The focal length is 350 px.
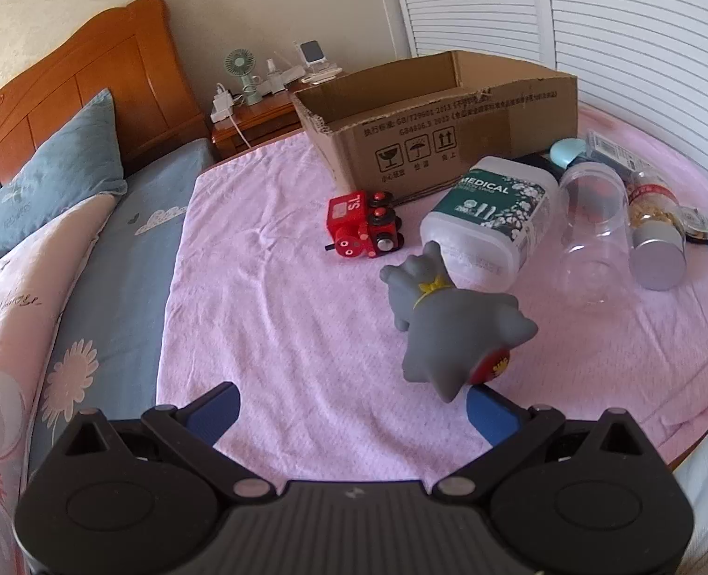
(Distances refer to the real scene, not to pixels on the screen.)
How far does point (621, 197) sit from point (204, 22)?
4.378 feet

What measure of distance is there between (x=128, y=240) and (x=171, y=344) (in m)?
0.493

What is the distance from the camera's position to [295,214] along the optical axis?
308mm

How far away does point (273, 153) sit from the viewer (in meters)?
0.437

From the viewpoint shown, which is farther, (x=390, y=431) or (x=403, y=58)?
(x=403, y=58)

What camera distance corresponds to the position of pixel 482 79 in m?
0.392

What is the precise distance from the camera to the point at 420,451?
0.144 metres

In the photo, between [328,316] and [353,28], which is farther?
[353,28]

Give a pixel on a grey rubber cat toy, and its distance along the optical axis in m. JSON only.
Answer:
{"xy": [451, 326], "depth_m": 0.133}

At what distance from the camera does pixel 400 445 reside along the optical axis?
0.148 metres

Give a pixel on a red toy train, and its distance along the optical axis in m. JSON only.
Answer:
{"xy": [365, 225], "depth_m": 0.229}

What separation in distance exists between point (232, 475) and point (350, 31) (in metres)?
1.452

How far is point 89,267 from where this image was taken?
0.568 meters

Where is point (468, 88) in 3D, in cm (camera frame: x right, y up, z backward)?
(16.7, 29.4, -43.4)

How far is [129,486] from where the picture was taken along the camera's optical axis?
0.163 ft

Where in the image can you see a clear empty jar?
[591, 232]

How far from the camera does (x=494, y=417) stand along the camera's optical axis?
10.8 centimetres

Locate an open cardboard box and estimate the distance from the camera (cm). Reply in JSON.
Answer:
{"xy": [451, 130], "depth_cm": 24.6}

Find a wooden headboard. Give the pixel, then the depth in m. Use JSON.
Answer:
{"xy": [101, 83], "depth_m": 0.770}

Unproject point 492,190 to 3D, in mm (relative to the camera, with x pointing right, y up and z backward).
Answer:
(85, 60, -197)

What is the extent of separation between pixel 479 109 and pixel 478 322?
0.197m

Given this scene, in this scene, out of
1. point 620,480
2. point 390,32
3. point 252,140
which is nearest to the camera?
point 620,480

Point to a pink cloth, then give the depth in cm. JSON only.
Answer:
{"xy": [288, 293], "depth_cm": 24.0}
